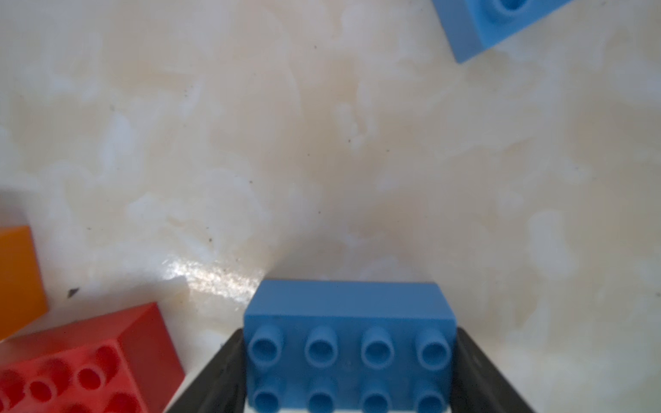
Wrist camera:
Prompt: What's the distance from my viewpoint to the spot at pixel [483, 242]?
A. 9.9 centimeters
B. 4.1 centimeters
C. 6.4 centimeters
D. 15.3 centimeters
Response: A. 9.9 centimeters

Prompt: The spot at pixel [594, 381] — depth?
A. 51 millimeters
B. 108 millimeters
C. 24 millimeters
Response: B. 108 millimeters

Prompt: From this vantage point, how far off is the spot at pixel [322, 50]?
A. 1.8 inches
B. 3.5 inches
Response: B. 3.5 inches

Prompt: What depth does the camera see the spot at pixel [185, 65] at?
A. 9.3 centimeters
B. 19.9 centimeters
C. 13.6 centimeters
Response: A. 9.3 centimeters

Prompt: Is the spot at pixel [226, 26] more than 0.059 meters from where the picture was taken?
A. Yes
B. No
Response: A. Yes

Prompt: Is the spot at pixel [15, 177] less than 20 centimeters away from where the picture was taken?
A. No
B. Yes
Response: B. Yes

